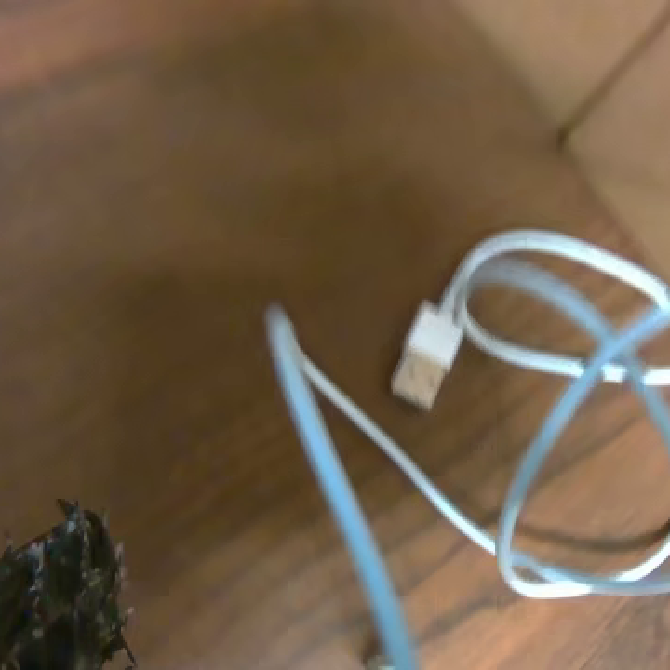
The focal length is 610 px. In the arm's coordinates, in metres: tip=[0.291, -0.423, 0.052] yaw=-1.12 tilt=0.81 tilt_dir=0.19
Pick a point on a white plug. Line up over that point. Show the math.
White plug: at (434, 335)
Where the gripper would land: (339, 551)
Error right in the image ≈ 0.023 m
Error up in the image ≈ 0.056 m
Image right, in the arm's axes = (cos(yaw), sin(yaw)) = (cos(-1.12), sin(-1.12)) = (0.436, -0.900)
Image up, in the arm's axes = (-sin(yaw), cos(yaw)) = (0.900, 0.436)
Move = error right * image right + error up * image up = 0.023 * (0.436, -0.900) + 0.056 * (0.900, 0.436) = (0.060, 0.004) m
Goal = tip + move = (0.291, -0.423) + (0.060, 0.004) = (0.351, -0.419) m
Distance to move = sqrt(0.060^2 + 0.004^2) = 0.060 m
Lined up to begin with (within 0.02 m)? 0.060 >= 0.02, so no
